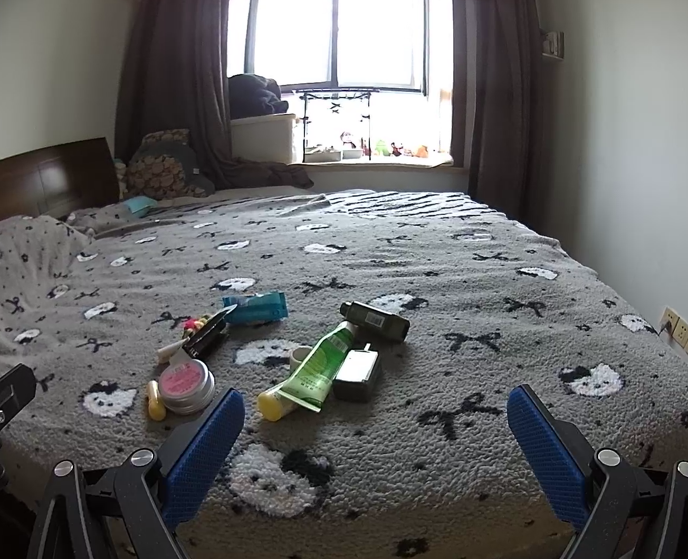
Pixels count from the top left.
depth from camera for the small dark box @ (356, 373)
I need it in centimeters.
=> Around 33.4cm.
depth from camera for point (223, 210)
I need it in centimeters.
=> Around 128.1cm.
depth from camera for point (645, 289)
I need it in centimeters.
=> Around 92.5cm.
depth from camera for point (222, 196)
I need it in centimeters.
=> Around 162.3cm.
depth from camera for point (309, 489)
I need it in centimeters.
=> Around 23.4cm.
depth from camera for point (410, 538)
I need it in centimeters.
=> Around 20.2cm.
